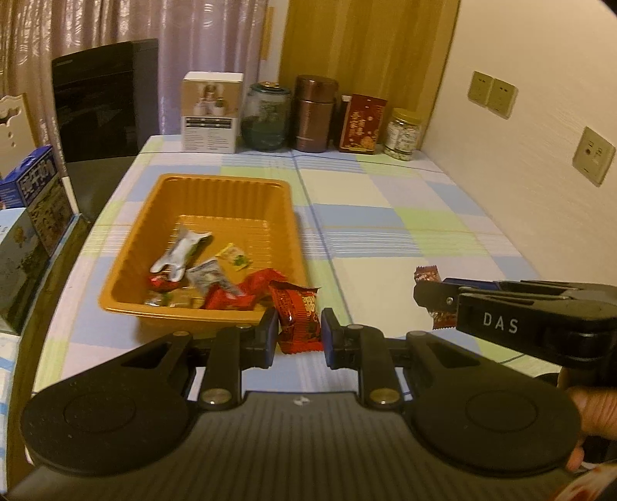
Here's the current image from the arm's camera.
I need to know which is nearer the camera, the spot at pixel (506, 247) or the spot at pixel (210, 39). Answer: the spot at pixel (506, 247)
Please estimate how far the spot at pixel (210, 39) lies from the spot at pixel (506, 247). Answer: 1571 millimetres
Which one's nearer, the spot at pixel (464, 123) or the spot at pixel (201, 85)? Answer: the spot at pixel (201, 85)
I need to know which is nearer the camera, the spot at pixel (106, 343) or the spot at pixel (324, 54). Answer: the spot at pixel (106, 343)
Give me the direct distance from the spot at pixel (224, 59) to the spot at pixel (324, 54). Answer: 895 millimetres
Using depth, how far is the spot at pixel (201, 85) from the spot at pixel (106, 343)? Answer: 539 millimetres
So how far away from us is the spot at pixel (224, 59) in this picture? Answer: 1257 millimetres
